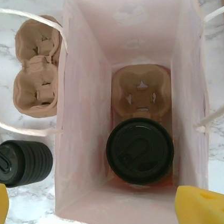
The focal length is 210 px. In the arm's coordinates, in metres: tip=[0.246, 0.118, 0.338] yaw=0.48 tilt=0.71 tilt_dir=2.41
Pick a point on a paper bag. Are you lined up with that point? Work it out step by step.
Paper bag: pixel (82, 145)
Where the gripper would land if it went straight down: (133, 175)
Offset right in the picture ~ -0.051 m
Offset up in the picture ~ 0.034 m
Picture right, in the arm's axes = (cos(yaw), sin(yaw)) = (cos(0.48), sin(0.48)) = (0.887, 0.462)
Picture up, in the arm's axes = (-sin(yaw), cos(yaw)) = (-0.462, 0.887)
Move = offset right * picture right + offset up * picture up = -0.051 * (0.887, 0.462) + 0.034 * (-0.462, 0.887) = (-0.061, 0.007) m
Goal = tip + move = (0.246, 0.118) + (-0.061, 0.007) = (0.185, 0.125) m
Distance to move = sqrt((-0.061)**2 + 0.007**2) = 0.061 m
Lined up (within 0.02 m)? 0.061 >= 0.02, so no
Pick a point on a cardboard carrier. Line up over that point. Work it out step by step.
Cardboard carrier: pixel (140, 89)
Where the gripper would land if it went straight down: (133, 175)
Offset right in the picture ~ 0.005 m
Offset up in the picture ~ 0.160 m
Picture right, in the arm's axes = (cos(yaw), sin(yaw)) = (cos(0.48), sin(0.48)) = (0.887, 0.462)
Picture up, in the arm's axes = (-sin(yaw), cos(yaw)) = (-0.462, 0.887)
Move = offset right * picture right + offset up * picture up = 0.005 * (0.887, 0.462) + 0.160 * (-0.462, 0.887) = (-0.069, 0.144) m
Goal = tip + move = (0.246, 0.118) + (-0.069, 0.144) = (0.177, 0.262) m
Distance to move = sqrt((-0.069)**2 + 0.144**2) = 0.160 m
Lined up already (within 0.02 m)? 0.160 >= 0.02, so no
